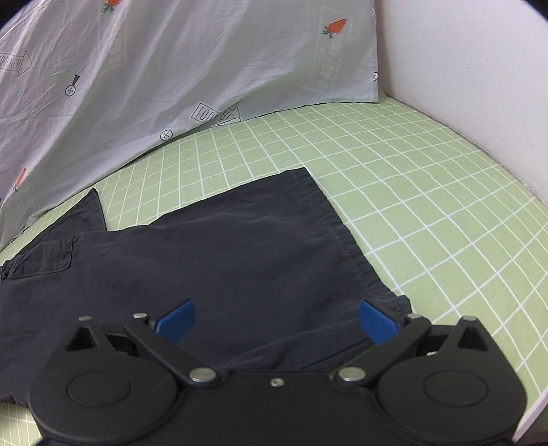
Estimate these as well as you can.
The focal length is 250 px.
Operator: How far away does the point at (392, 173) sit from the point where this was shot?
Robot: 33.6 centimetres
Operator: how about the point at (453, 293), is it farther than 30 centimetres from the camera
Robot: no
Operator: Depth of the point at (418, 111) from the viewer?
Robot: 48.2 centimetres
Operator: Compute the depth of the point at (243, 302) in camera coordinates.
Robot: 23.5 centimetres
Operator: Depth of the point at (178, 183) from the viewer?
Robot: 39.8 centimetres
